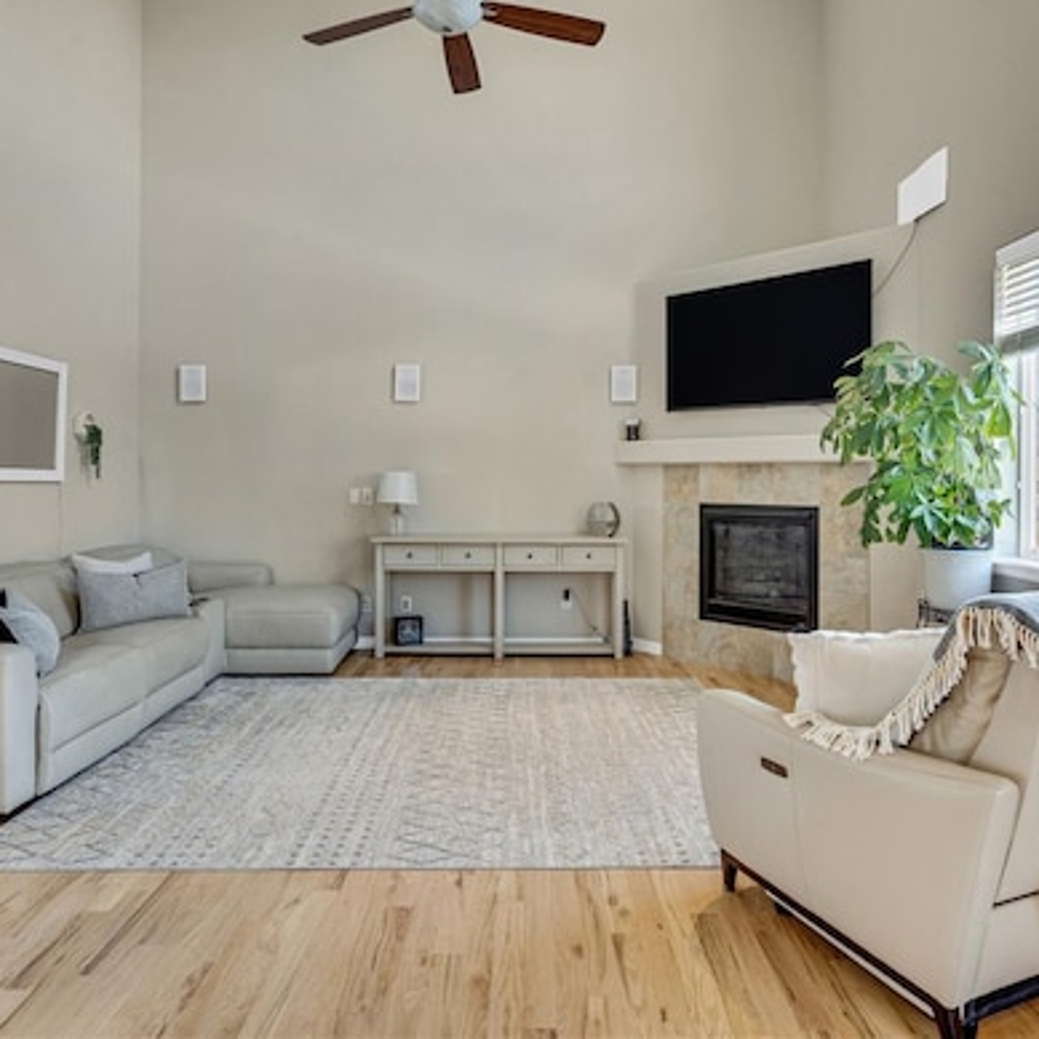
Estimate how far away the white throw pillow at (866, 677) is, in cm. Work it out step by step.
Edges: (787, 641), (941, 638)
Actual size ~ 37.1 cm
Size in pixels = sqrt((941 - 787)**2 + (641 - 638)**2) = 154 px
Focal length ~ 770 px
Depth = focal length * actual size / size in pixels = 770 * 37.1 / 154 = 185.5 cm
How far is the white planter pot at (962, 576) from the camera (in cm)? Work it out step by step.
Edges: (922, 580), (991, 580)
Actual size ~ 30.2 cm
Size in pixels = 991 - 922 = 69 px
Depth = focal length * actual size / size in pixels = 770 * 30.2 / 69 = 337.0 cm
